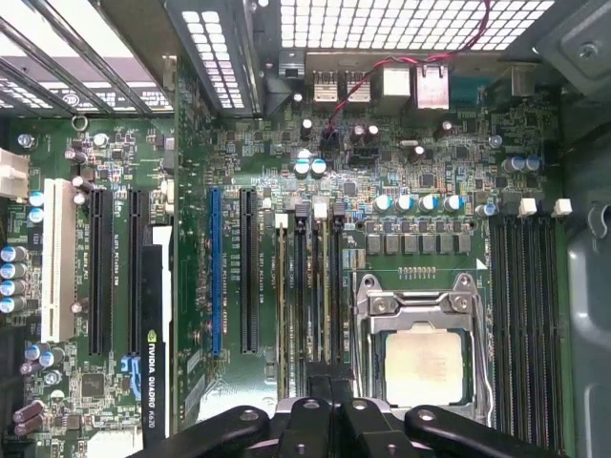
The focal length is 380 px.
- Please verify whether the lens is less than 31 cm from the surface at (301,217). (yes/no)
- Yes
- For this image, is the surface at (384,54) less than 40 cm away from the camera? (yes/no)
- Yes
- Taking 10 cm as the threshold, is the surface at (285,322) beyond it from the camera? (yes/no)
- Yes
